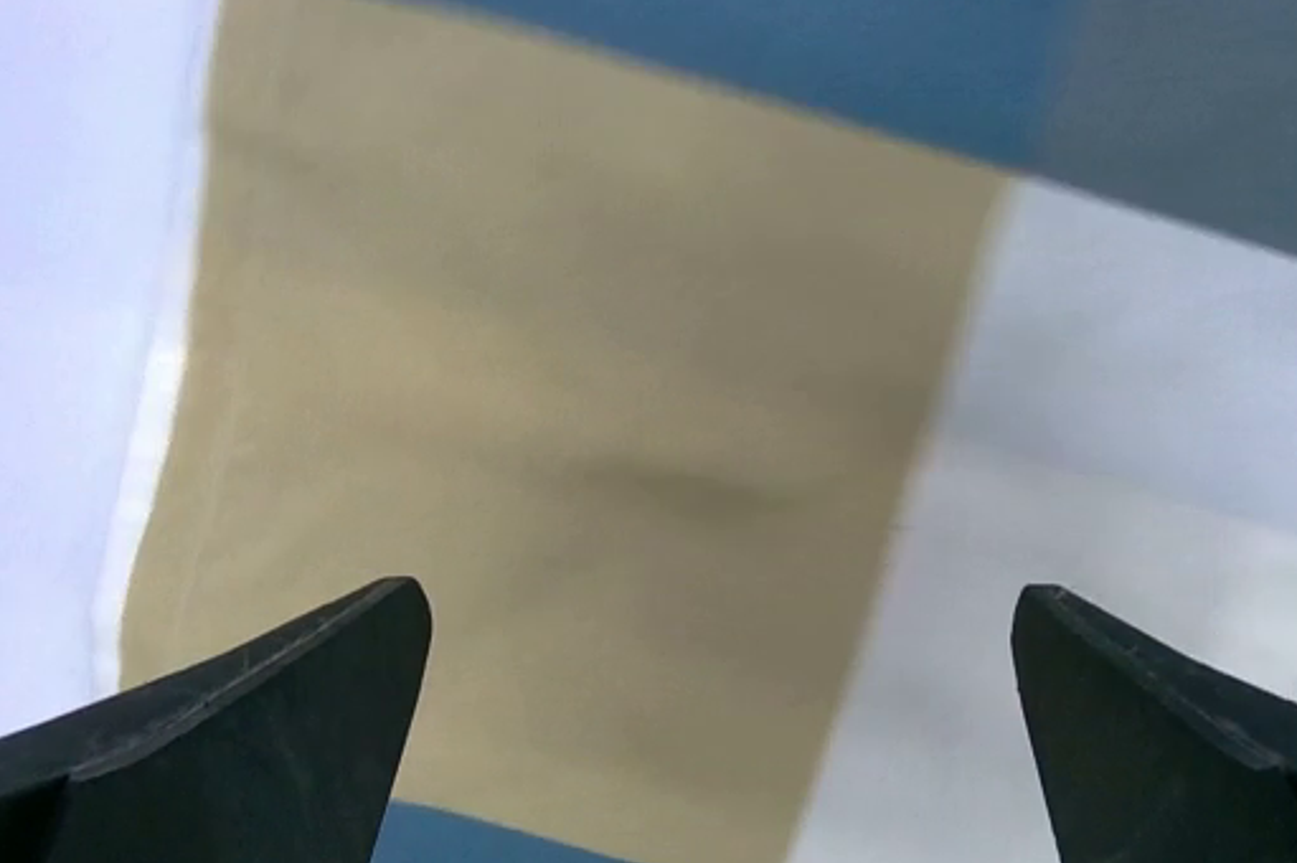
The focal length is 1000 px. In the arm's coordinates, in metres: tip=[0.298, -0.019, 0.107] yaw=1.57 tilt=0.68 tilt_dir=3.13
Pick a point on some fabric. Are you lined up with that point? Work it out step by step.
Fabric: at (645, 308)
Spot straight below the gripper: (735, 482)
Gap right in the picture ~ -0.021 m
Gap up in the picture ~ 0.042 m
Picture right, in the arm's axes = (cos(yaw), sin(yaw)) = (cos(1.57), sin(1.57)) = (0.001, 1.000)
Picture up, in the arm's axes = (-sin(yaw), cos(yaw)) = (-1.000, 0.001)
Move = gap right * picture right + gap up * picture up = -0.021 * (0.001, 1.000) + 0.042 * (-1.000, 0.001) = (-0.042, -0.021) m
Goal = tip + move = (0.298, -0.019) + (-0.042, -0.021) = (0.256, -0.040) m
Length of the move = sqrt((-0.042)**2 + (-0.021)**2) = 0.047 m
Lined up (within 0.02 m)? 0.047 >= 0.02, so no
